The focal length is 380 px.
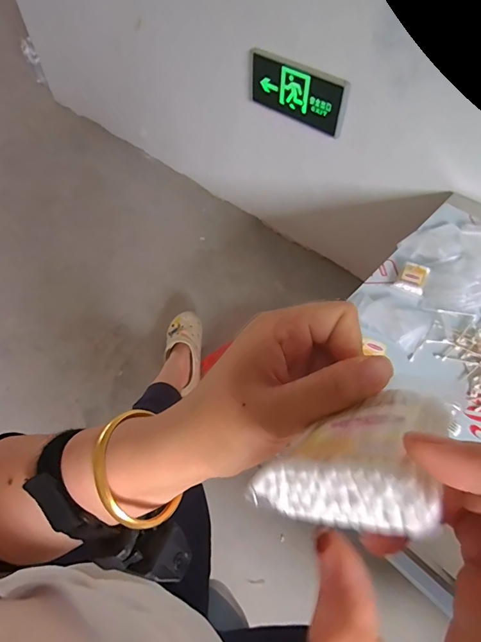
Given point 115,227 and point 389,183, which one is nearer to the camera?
point 389,183

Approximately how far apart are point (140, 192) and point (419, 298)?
4.626ft

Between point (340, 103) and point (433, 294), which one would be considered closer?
point (433, 294)

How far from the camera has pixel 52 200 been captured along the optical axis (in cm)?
176.8

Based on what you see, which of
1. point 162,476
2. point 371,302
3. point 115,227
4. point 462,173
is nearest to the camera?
point 162,476

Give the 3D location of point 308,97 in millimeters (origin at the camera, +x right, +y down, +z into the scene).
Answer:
(206, -675, 1160)

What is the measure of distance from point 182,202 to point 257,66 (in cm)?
67.1

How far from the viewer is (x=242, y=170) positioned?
1.598 metres

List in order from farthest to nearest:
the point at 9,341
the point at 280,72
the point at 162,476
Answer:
the point at 9,341, the point at 280,72, the point at 162,476

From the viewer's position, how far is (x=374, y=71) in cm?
101.2

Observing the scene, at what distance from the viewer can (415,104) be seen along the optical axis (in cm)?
102.8

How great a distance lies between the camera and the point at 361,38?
0.983m

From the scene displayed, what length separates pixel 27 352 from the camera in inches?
52.11

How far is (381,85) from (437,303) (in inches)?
25.55

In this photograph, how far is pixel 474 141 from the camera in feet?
3.301

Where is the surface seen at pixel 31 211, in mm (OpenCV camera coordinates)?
(-939, -490, 1722)

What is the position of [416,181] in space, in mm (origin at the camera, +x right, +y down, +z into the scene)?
(529, -419, 1154)

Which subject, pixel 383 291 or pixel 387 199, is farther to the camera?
pixel 387 199

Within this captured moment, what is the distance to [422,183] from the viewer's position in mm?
1146

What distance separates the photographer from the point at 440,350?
722 millimetres

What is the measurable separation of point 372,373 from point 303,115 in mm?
1249

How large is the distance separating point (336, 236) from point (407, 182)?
32.9 centimetres

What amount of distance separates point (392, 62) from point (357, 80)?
9.8 cm
